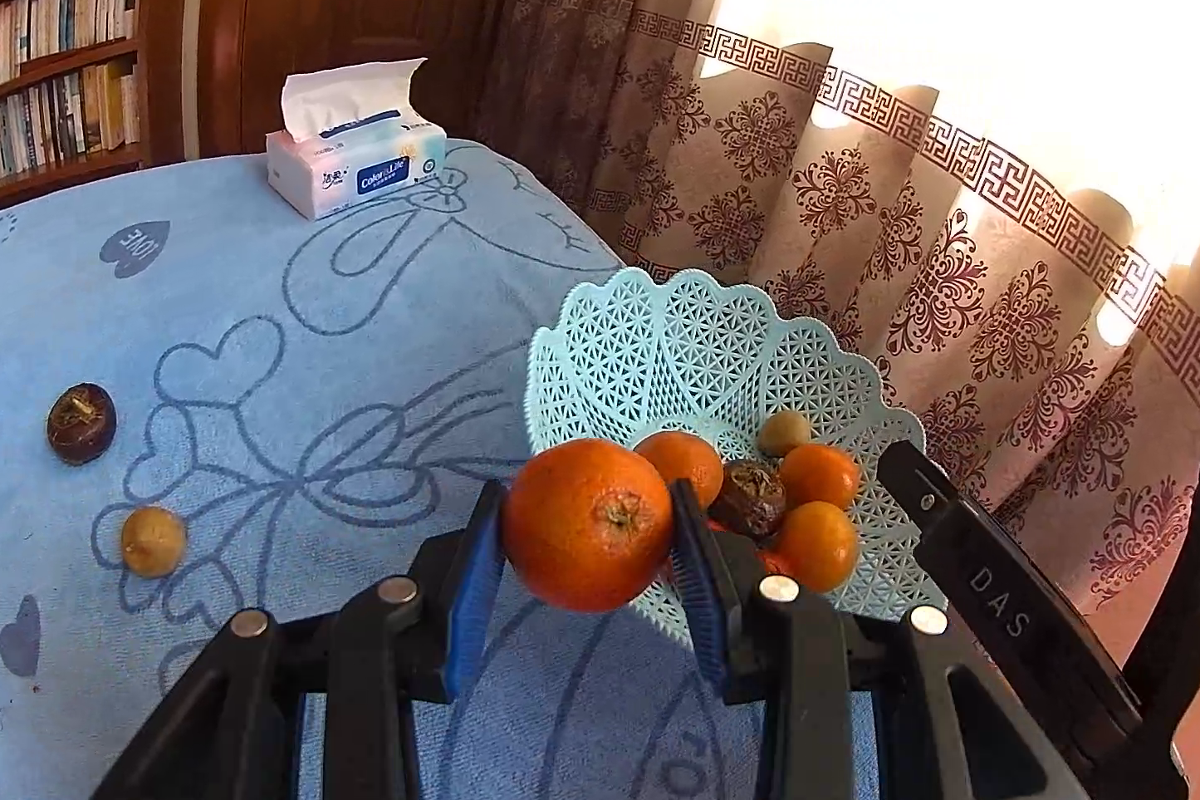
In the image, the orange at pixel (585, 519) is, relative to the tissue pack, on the right.
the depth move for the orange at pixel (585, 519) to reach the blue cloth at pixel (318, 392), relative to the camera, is farther
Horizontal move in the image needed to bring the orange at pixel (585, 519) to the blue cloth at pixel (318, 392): left.
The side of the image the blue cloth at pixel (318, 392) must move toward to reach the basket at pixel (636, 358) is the right.
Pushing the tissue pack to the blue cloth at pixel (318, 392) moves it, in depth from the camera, closer
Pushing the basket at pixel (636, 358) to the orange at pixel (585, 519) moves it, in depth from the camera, closer
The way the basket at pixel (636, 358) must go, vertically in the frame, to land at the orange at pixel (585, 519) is down.
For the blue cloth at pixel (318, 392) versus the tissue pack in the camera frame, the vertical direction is down.
